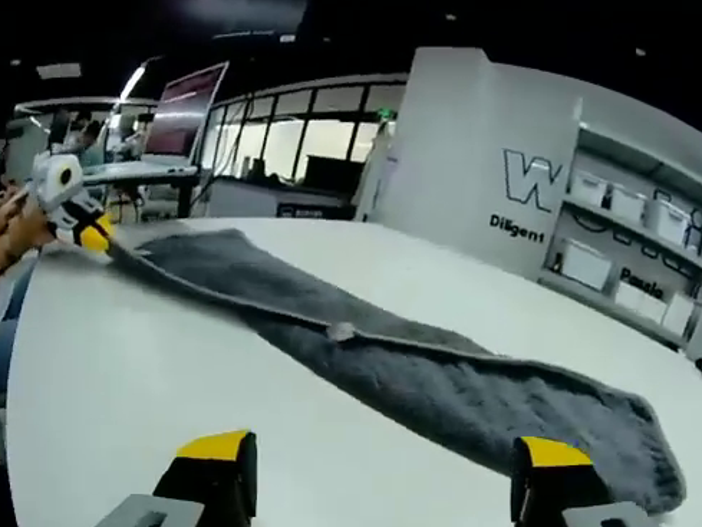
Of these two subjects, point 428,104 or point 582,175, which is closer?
point 582,175

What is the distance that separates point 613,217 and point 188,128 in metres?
2.278

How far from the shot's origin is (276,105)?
4.794 meters

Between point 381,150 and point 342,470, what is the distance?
110.98 inches

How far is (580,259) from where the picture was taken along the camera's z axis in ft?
5.706

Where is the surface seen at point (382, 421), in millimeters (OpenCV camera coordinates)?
(21, 109, 190)

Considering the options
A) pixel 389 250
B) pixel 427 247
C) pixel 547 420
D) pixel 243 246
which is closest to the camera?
pixel 547 420

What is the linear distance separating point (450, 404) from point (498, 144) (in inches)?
109.85

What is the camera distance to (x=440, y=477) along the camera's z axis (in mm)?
144

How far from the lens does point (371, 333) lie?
28.8 cm

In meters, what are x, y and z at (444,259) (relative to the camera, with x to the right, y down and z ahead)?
(0.283, -0.016, 0.898)

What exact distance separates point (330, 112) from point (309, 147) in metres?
0.632

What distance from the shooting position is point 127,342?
198 millimetres

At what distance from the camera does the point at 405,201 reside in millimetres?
2890

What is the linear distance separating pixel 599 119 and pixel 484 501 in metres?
3.067

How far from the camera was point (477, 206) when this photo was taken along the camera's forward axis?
2.573 meters

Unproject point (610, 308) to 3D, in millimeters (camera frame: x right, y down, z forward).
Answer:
(1801, 249, 1532)

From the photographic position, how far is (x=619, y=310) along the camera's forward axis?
1.489 metres

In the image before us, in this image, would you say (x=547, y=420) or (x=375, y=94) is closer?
(x=547, y=420)

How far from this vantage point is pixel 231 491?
6.2 centimetres

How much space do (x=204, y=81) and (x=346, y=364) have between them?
0.675 m

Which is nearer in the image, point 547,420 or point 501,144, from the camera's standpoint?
point 547,420

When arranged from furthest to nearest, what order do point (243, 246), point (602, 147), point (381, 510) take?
point (602, 147) > point (243, 246) > point (381, 510)
